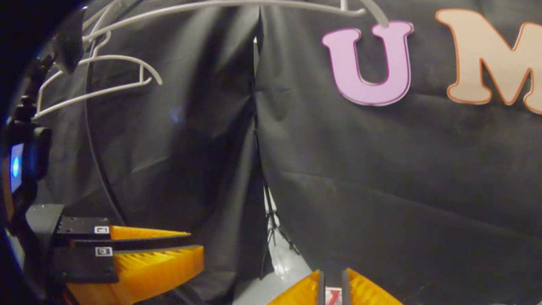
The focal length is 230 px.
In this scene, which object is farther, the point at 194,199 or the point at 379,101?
the point at 194,199

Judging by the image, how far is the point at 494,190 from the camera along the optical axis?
311mm

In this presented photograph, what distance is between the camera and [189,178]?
29.51 inches

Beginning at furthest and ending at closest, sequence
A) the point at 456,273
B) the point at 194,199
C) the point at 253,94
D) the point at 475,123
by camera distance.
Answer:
the point at 253,94 → the point at 194,199 → the point at 456,273 → the point at 475,123

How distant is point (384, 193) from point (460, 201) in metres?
0.23

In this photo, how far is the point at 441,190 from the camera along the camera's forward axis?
42.6 centimetres

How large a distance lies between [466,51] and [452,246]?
61.4 centimetres

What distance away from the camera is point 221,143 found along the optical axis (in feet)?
2.70

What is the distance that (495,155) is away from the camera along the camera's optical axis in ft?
1.01

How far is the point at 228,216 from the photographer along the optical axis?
0.89m

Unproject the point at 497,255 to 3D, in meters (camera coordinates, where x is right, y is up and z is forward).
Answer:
(0.619, -0.313, 0.286)

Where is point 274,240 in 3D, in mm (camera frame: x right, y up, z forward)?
(0, -496, 1020)

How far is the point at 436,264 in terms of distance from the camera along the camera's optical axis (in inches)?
17.37

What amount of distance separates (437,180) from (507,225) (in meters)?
0.27

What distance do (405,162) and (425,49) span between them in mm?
359

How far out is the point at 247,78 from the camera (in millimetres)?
865

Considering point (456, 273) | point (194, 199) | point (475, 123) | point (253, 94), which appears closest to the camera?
point (475, 123)

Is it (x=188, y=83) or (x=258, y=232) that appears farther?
(x=258, y=232)

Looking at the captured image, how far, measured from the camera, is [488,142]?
1.048ft

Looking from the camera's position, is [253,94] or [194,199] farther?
[253,94]

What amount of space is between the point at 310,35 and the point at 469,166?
680 mm

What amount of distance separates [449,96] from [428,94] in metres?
0.06

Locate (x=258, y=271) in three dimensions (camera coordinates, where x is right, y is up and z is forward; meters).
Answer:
(-0.103, -0.693, 0.994)
